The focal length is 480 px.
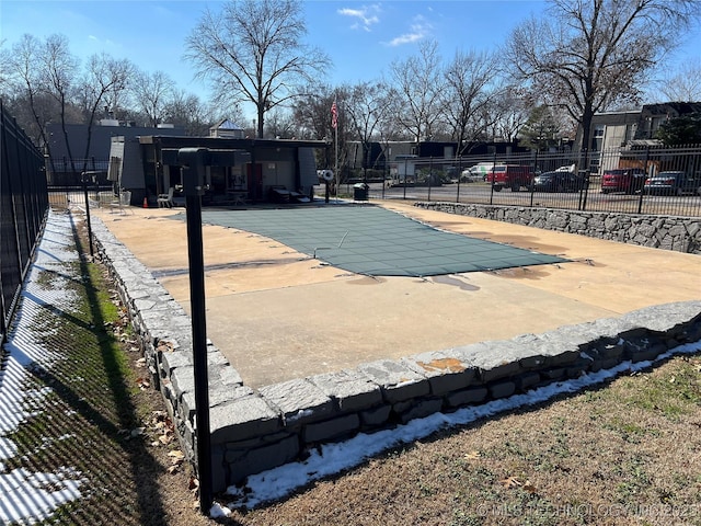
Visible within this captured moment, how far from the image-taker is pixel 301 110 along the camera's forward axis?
4772 centimetres

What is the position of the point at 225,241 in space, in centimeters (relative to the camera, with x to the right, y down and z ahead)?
(-291, -50, 1113)

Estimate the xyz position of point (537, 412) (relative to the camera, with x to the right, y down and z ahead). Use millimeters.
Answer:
(1447, 1159, 3719)

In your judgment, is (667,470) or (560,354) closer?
(667,470)

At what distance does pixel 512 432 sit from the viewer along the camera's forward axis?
341cm

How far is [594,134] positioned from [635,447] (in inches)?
1726

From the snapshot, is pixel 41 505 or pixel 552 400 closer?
pixel 41 505

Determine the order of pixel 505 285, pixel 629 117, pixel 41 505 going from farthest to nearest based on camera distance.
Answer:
1. pixel 629 117
2. pixel 505 285
3. pixel 41 505

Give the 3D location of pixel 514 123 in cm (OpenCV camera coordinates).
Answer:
(2134, -1820, 6253)

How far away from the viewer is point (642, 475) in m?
2.95

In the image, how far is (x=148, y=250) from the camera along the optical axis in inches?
384

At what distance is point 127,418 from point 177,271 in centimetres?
442

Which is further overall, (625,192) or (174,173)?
(174,173)

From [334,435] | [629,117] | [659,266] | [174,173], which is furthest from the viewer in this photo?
[629,117]

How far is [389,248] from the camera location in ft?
33.3

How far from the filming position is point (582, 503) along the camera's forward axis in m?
2.69

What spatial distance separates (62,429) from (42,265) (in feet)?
20.5

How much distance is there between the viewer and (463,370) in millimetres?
3703

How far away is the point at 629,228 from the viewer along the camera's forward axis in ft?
39.8

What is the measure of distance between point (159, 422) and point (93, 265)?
6.57 metres

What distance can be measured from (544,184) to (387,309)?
1244cm

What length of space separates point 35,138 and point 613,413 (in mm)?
62277

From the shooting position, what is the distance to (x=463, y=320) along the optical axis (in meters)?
5.42
